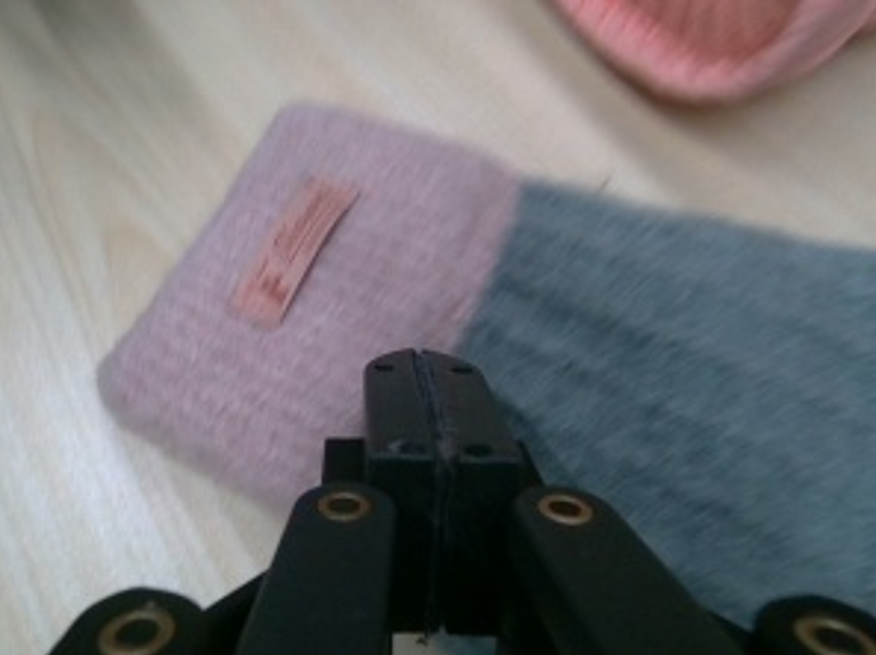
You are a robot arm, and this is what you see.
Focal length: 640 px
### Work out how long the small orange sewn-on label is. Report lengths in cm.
3.6

